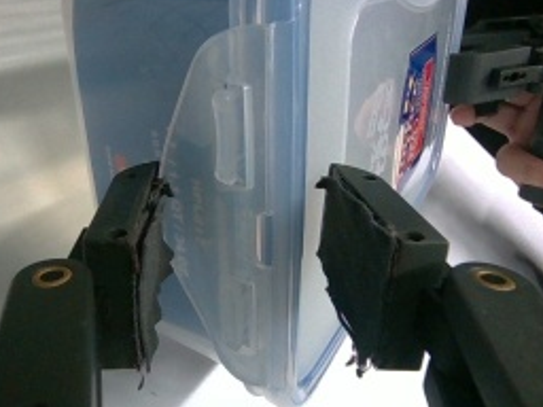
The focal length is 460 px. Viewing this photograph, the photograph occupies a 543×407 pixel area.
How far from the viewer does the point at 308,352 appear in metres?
0.128

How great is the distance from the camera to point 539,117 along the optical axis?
274 millimetres

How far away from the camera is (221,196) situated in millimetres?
98

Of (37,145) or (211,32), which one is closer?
(211,32)

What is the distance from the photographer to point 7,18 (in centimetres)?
18.7

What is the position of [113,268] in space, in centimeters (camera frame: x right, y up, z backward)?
(-2.6, -1.1, -7.3)

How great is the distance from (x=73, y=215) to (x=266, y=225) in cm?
9.3

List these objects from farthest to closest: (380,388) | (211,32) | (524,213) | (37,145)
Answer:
(524,213), (380,388), (37,145), (211,32)

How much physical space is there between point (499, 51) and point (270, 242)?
0.594 ft

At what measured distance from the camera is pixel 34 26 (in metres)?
0.194

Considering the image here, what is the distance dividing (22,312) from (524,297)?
0.227ft

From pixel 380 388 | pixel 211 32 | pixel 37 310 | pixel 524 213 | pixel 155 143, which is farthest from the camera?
pixel 524 213

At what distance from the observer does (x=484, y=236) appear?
394mm

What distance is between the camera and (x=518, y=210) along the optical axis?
1.557ft

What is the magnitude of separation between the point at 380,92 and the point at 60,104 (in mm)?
126

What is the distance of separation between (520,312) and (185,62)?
0.073 metres

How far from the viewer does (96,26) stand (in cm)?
10.2

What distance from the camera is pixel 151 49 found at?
0.097 meters

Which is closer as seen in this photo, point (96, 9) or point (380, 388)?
point (96, 9)

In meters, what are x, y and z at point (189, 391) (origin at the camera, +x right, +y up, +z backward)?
(-0.030, -0.067, -0.164)

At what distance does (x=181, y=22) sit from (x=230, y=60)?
1.5 cm

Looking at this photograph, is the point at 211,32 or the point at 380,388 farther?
the point at 380,388

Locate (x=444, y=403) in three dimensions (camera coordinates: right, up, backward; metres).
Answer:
(0.024, -0.029, -0.071)
